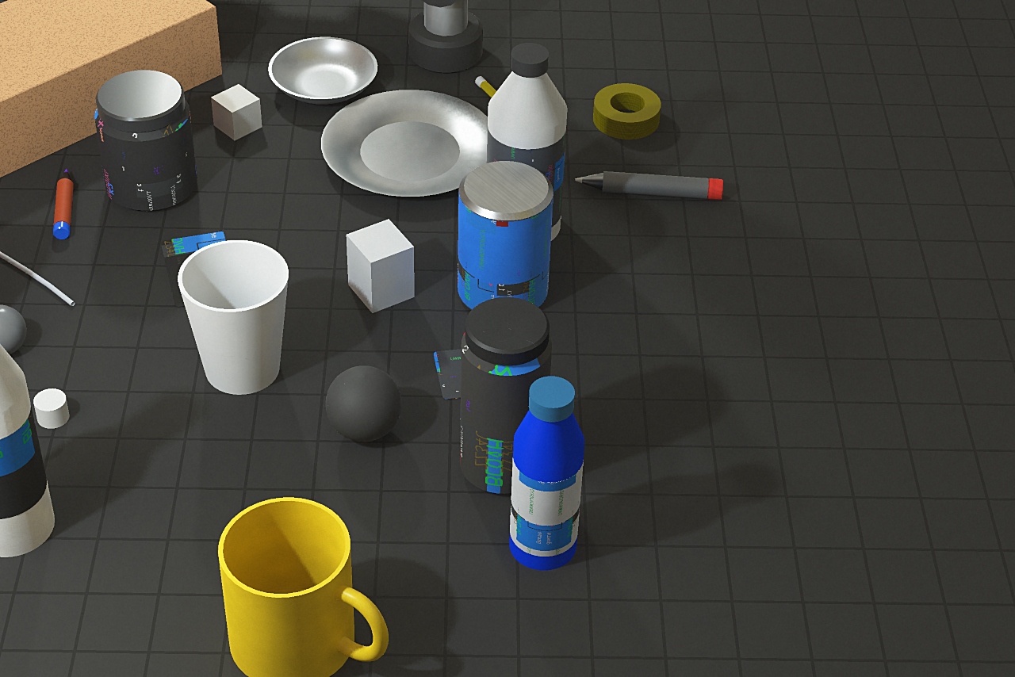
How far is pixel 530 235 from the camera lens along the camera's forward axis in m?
1.430

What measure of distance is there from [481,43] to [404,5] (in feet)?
0.397

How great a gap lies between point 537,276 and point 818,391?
0.239 meters

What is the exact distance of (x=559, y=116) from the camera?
1480 millimetres

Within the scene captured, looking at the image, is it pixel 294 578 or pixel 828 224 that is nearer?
pixel 294 578

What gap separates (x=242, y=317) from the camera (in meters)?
1.348

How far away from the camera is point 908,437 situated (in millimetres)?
1401

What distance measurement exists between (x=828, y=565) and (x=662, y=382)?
0.696 feet

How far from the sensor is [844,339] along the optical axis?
148.1 centimetres

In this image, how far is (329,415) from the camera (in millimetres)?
1361

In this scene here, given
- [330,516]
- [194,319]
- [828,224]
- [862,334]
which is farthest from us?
[828,224]

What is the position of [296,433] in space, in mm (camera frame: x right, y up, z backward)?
(-159, -71, -1388)

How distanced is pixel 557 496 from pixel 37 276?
517 millimetres

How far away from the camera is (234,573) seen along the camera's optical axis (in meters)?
1.222

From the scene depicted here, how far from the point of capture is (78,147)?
1.640 metres

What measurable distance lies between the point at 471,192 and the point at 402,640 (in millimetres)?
370

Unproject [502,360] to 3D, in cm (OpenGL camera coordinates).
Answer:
(-0.4, -1.5, -125.3)

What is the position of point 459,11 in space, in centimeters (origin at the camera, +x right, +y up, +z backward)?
(-4.5, 30.4, -171.0)

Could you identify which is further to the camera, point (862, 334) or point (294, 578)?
point (862, 334)

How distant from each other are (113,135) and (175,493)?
34.4cm

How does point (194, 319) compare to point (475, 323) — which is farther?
point (194, 319)

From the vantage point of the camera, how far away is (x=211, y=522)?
1.321m

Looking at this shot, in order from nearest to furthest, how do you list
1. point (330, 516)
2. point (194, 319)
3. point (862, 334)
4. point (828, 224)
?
point (330, 516)
point (194, 319)
point (862, 334)
point (828, 224)
